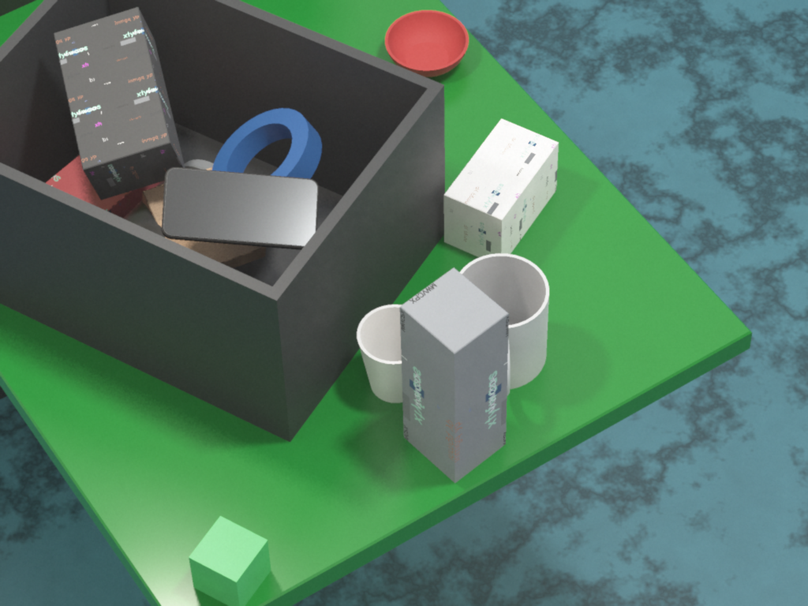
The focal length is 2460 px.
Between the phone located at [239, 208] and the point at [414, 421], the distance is 26 cm.
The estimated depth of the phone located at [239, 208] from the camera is 232 cm.
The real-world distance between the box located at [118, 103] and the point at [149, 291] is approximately 19 cm.
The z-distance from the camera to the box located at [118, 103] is 235 cm.
